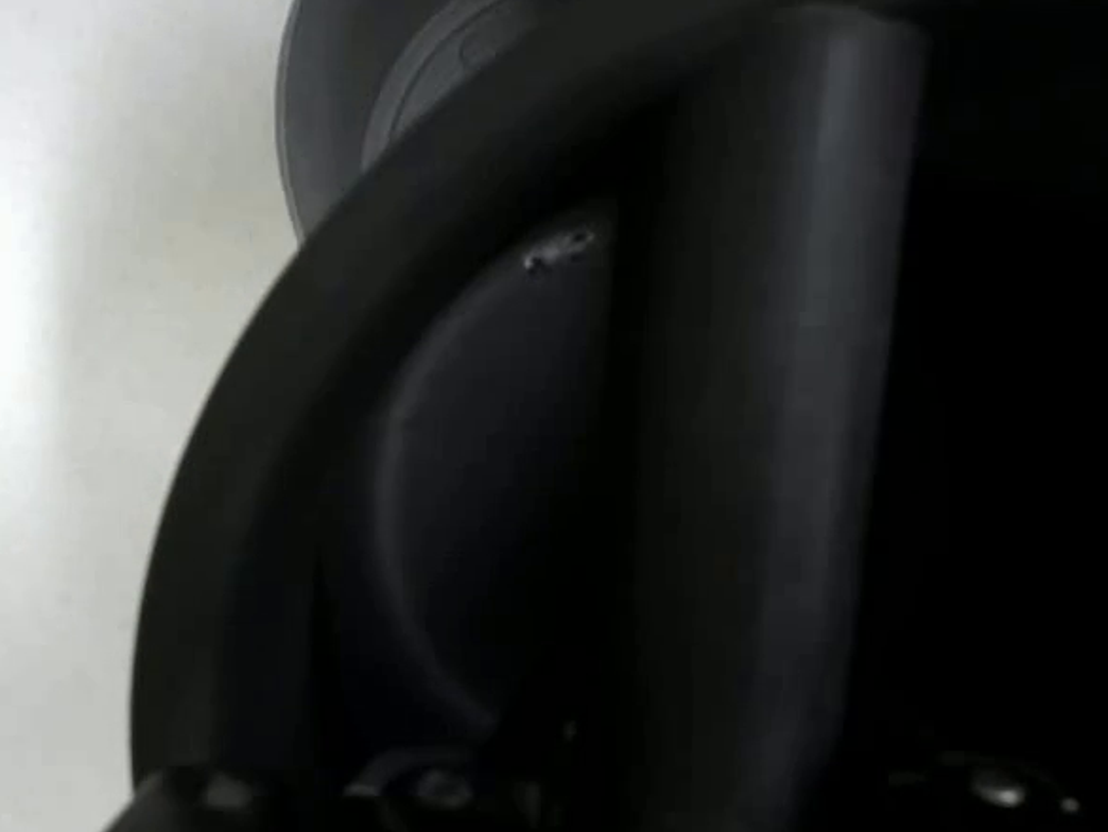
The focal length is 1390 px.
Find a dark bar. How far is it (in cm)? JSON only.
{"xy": [759, 288], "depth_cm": 12.6}
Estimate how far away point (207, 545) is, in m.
0.145
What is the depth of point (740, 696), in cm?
13.4
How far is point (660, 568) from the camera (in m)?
0.134
